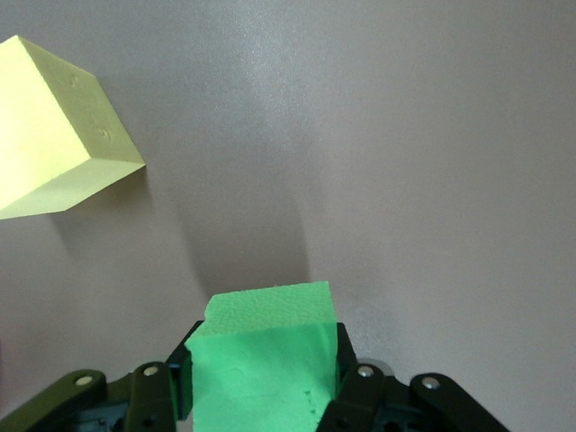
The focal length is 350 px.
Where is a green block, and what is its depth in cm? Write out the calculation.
Position in the image: (265, 346)
Opposite edges: (193, 368), (335, 354)
Size in pixels = √((335 − 193)² + (368 − 354)²) = 143 px
Actual size ≈ 5.0 cm
Depth = focal length × actual size / size in pixels = 350 × 5.0 / 143 = 12.2 cm
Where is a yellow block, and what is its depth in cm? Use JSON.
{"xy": [67, 148], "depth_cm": 15.3}
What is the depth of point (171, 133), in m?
0.214
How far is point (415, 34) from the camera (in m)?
0.211
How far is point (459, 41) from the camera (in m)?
0.212
